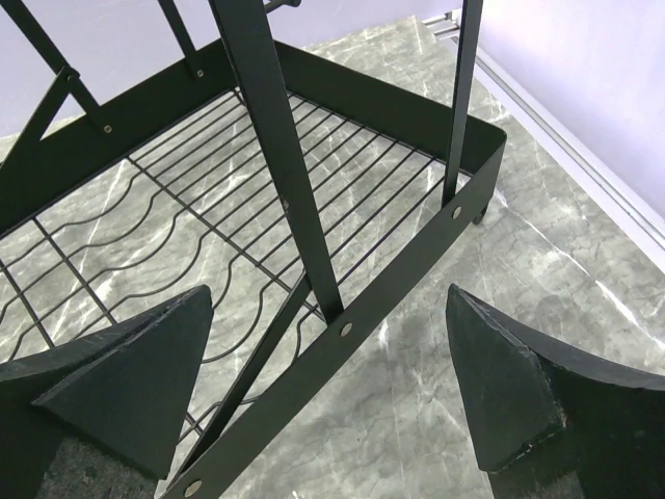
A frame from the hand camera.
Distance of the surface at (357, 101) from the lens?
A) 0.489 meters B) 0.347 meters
B
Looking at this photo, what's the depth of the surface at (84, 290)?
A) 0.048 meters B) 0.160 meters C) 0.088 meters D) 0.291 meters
D
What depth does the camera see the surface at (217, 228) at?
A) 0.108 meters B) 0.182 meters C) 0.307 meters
C
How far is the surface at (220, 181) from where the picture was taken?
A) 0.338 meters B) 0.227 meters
A
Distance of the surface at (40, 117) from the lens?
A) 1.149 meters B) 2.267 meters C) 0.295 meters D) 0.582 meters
C
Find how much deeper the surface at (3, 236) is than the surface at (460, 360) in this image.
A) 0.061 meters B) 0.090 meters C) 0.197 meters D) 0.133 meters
C
